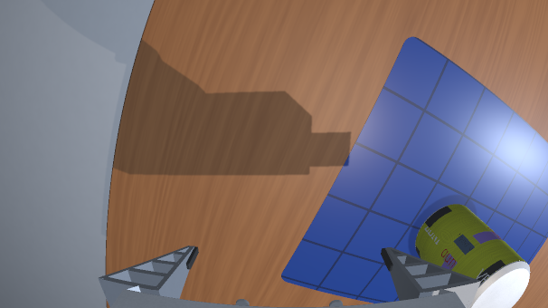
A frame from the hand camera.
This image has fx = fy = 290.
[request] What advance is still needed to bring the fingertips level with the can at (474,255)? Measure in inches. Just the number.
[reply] 1.2
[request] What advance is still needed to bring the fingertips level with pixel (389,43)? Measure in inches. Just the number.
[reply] 3.9
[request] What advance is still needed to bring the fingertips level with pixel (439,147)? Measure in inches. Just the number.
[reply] 4.1
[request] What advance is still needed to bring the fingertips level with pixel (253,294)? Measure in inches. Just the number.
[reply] 4.2
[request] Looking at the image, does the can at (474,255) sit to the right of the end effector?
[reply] yes
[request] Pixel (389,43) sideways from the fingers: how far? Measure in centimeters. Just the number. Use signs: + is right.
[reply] 8.1
